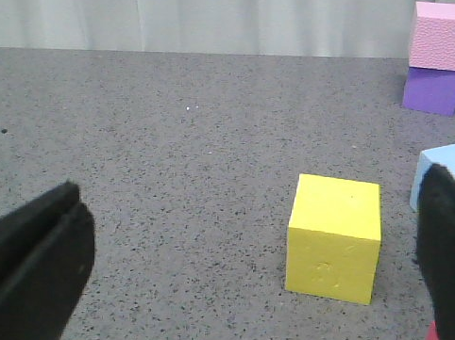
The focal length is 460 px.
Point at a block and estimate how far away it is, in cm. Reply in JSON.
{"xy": [334, 230], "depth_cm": 30.1}
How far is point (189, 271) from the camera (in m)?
0.350
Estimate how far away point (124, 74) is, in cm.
65.6
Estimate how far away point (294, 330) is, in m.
0.308
